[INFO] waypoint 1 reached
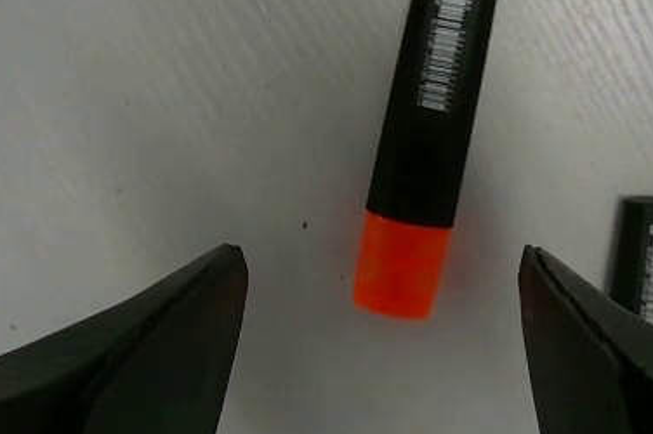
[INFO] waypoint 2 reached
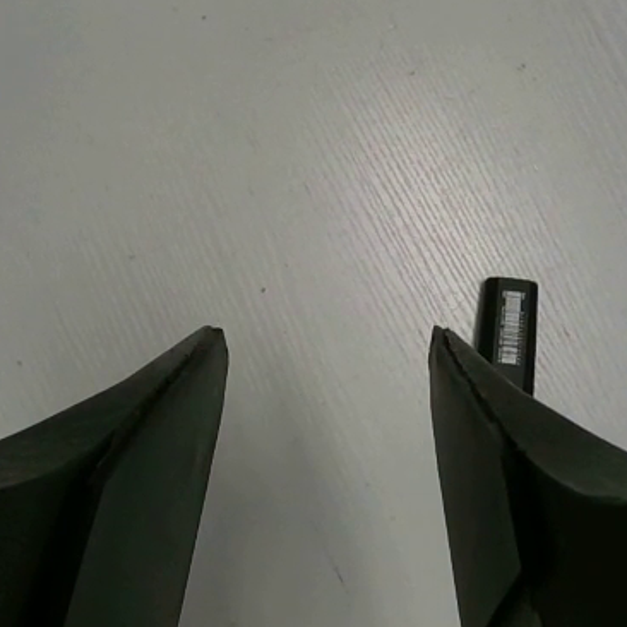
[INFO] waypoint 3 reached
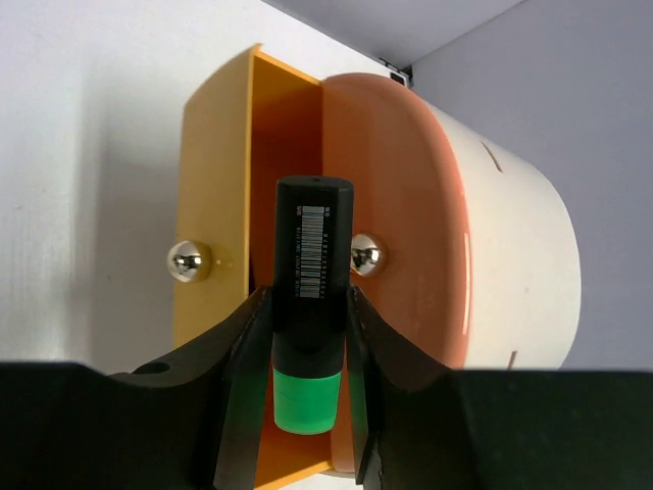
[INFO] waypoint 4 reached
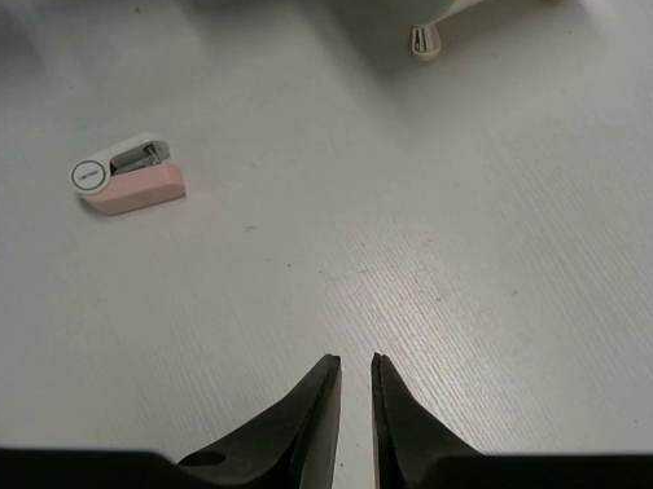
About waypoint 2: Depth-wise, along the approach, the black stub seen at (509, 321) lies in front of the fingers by 9 centimeters.
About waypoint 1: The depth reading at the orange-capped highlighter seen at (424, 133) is 20 centimeters.
